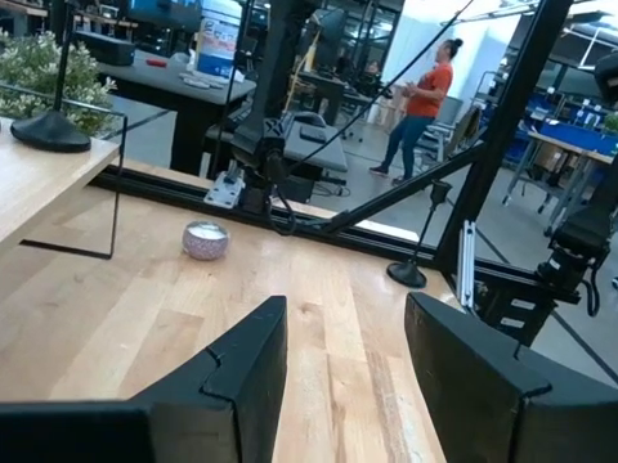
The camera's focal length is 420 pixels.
Looking at this photo, would you say point column 431, row 382 is nearer to the camera than point column 549, row 158? Reply YES or NO.
YES
what is the distance from camera to point column 506, row 180 minus the distance to point column 48, row 54
Use centimeters. Round it.
521
Point column 582, row 111 — depth in centimeters? Round it.
476
How far into the scene is point column 152, row 238, counting from the camera in centimeters? Round it.
59
Say the depth of point column 227, row 418. Use centimeters. Round it.
5
Find the distance between point column 48, row 54 and point column 549, row 158. Use centimeters. Round it.
575
